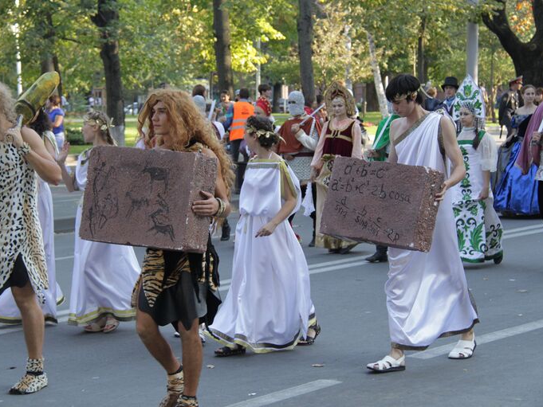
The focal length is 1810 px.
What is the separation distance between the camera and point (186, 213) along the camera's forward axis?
8.75 m

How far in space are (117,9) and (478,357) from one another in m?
29.9

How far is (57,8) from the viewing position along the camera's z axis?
40.5 metres

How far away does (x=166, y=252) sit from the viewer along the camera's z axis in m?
9.27

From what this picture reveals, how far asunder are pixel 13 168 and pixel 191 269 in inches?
79.9

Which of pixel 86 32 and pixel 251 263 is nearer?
pixel 251 263

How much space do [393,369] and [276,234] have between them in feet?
6.74

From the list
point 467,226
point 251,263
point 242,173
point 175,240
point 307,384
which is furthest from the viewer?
point 242,173

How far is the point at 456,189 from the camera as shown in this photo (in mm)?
19343

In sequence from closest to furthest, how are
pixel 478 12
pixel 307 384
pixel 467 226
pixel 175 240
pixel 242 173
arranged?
pixel 175 240 < pixel 307 384 < pixel 467 226 < pixel 242 173 < pixel 478 12

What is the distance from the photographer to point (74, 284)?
14101mm

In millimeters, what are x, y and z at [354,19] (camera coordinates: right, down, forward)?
(2190, -4864, 47706)

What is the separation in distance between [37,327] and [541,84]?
36.2 meters

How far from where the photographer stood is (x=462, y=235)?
19.3 meters

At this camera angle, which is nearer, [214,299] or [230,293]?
[214,299]

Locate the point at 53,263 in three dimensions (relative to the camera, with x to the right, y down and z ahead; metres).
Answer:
(-1.76, 0.48, 14.52)

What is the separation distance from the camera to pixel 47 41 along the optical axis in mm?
41281

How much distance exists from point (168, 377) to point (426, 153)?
9.77 ft

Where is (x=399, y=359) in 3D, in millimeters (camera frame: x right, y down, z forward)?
(808, 990, 11450)

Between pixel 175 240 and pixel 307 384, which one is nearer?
pixel 175 240

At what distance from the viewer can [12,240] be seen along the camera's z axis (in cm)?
1088

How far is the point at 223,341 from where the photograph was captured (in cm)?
1252

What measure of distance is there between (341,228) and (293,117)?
540 inches
